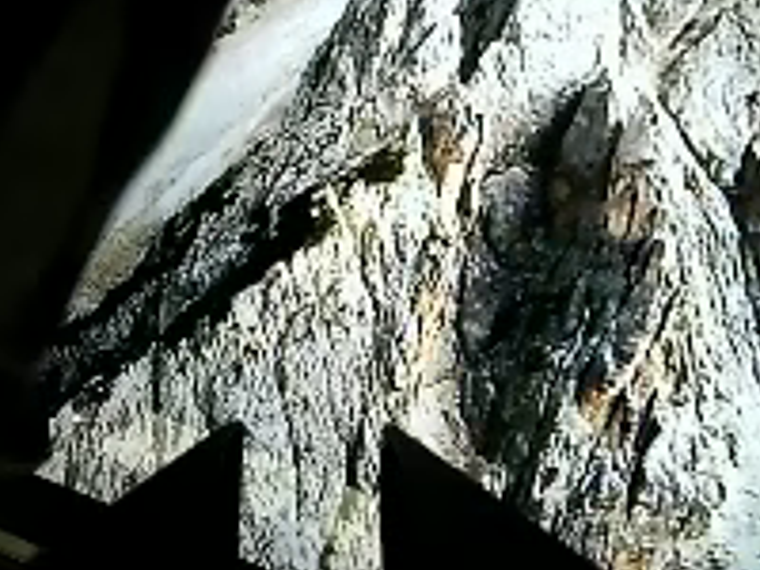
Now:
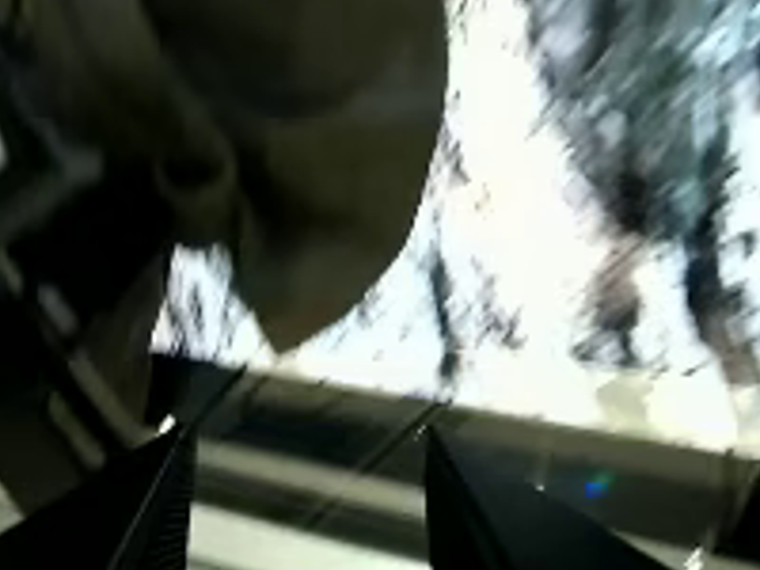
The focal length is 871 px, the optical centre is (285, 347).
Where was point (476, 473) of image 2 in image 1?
on the gripper
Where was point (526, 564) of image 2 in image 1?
on the gripper
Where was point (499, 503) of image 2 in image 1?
on the gripper
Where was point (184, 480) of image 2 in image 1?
on the gripper
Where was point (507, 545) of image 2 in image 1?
on the gripper
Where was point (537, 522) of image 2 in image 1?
on the gripper
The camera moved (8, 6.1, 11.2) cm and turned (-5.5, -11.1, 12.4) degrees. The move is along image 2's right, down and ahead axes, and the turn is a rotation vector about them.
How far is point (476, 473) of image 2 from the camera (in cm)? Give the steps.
Same point in image 1: it moves with the camera, so can't triangulate
Estimated depth ≈ 14.1 cm
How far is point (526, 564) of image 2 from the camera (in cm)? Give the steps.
Same point in image 1: it moves with the camera, so can't triangulate
Estimated depth ≈ 11.3 cm
